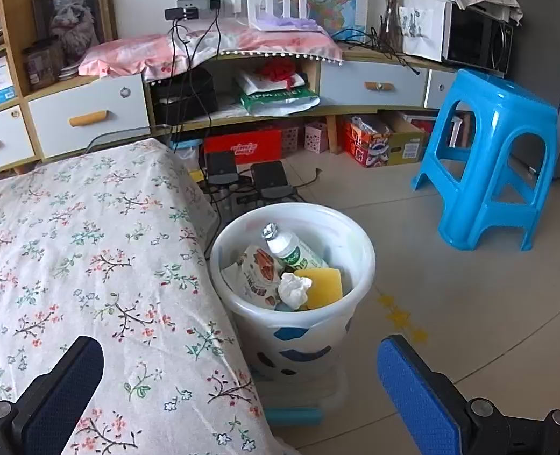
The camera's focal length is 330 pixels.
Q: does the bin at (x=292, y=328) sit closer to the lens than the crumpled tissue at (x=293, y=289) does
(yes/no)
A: yes
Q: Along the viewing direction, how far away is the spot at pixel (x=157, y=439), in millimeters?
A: 187 mm
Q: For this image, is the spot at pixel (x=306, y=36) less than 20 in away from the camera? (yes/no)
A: no
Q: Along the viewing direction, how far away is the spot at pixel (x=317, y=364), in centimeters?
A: 40.4 cm
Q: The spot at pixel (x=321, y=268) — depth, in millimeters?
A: 426 mm
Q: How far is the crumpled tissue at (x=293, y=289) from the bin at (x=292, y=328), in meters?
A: 0.072 m
